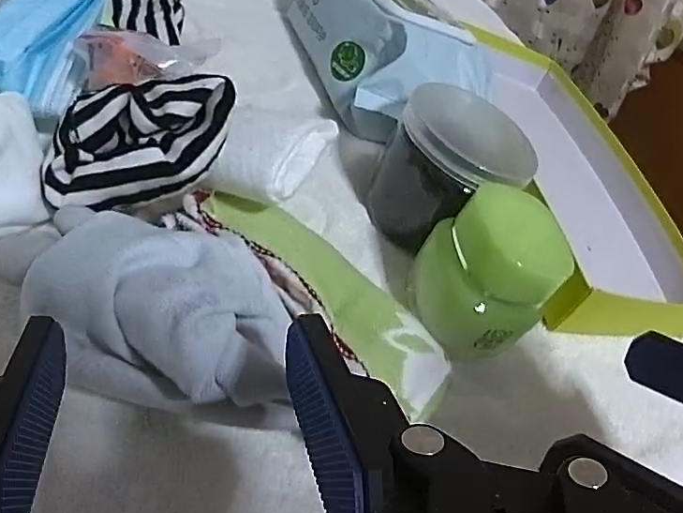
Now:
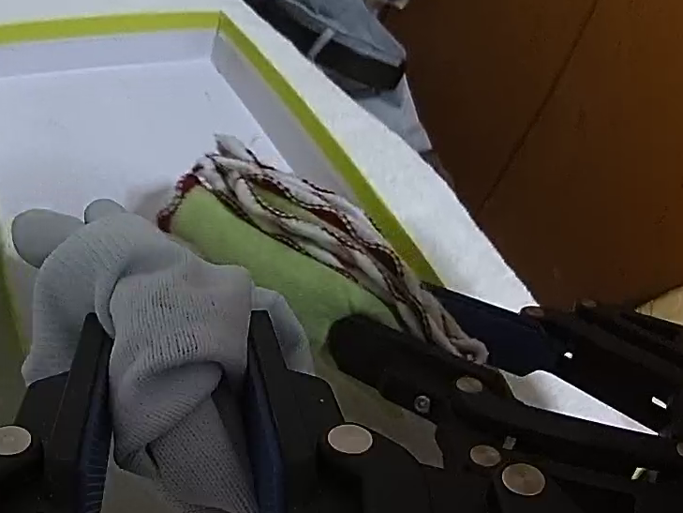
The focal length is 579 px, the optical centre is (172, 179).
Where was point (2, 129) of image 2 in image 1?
hidden
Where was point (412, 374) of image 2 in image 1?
moved
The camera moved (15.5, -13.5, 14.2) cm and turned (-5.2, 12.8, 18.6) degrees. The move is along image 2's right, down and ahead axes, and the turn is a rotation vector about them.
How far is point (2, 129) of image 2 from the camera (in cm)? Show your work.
Match in image 1: hidden, so can't triangulate
Depth ≈ 27.5 cm
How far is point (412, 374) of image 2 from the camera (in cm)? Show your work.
Match in image 1: it moved, so can't triangulate
Depth ≈ 13.1 cm
